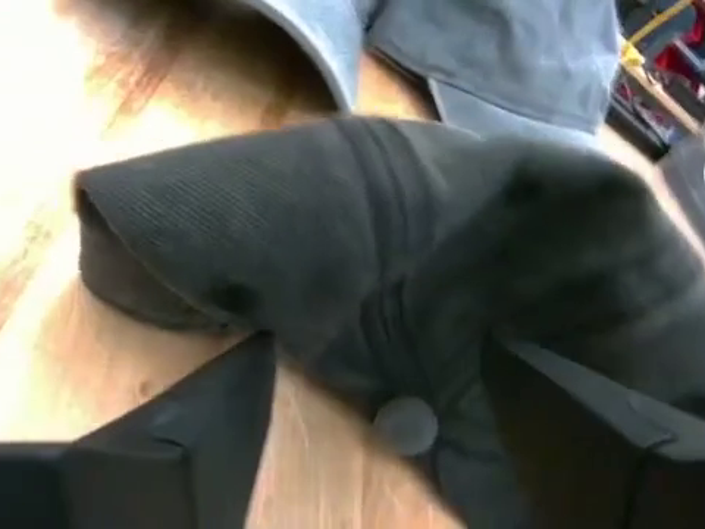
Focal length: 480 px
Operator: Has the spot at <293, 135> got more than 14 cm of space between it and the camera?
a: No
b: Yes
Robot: a
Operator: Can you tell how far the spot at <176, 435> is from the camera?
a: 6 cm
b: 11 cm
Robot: a
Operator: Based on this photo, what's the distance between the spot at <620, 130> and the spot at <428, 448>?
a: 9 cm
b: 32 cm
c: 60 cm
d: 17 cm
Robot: c
